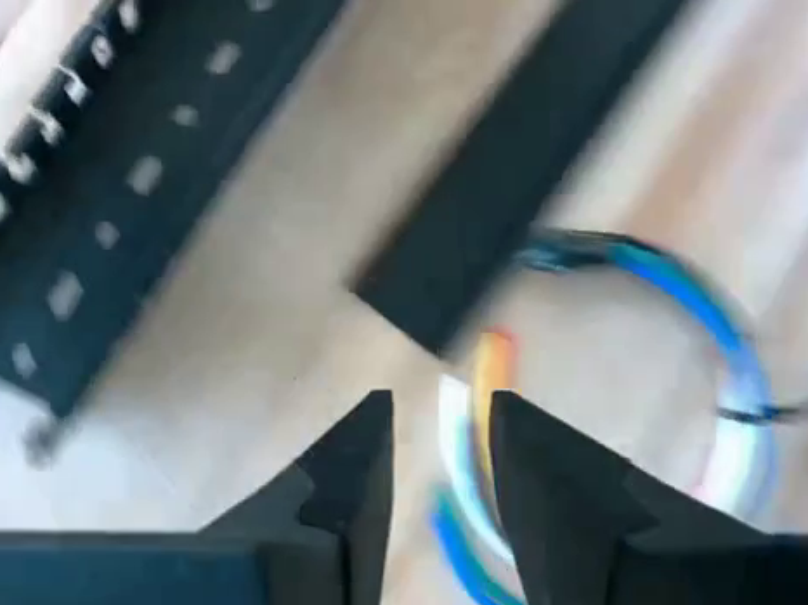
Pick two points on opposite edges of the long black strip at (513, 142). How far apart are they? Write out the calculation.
Physical size ~ 4.8 cm
Edges: (480, 118), (560, 177)
Size in the image = sqrt((560 - 480)**2 + (177 - 118)**2) = 99 px
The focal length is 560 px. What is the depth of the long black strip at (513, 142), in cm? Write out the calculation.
Distance = focal length * physical size / size in the image = 560 * 4.8 / 99 = 27.2 cm
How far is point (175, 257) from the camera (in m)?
0.211
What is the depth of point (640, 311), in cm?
29.0
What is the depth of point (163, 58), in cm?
20.2
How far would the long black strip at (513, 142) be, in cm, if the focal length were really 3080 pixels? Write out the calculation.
Distance = focal length * physical size / size in the image = 3080 * 4.8 / 99 = 149.3 cm
